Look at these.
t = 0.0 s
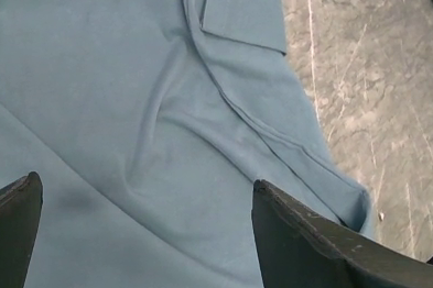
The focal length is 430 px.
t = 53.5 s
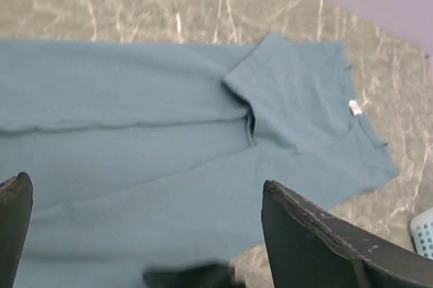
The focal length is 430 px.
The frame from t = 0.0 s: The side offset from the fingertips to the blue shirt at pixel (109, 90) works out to 1.4 inches left.
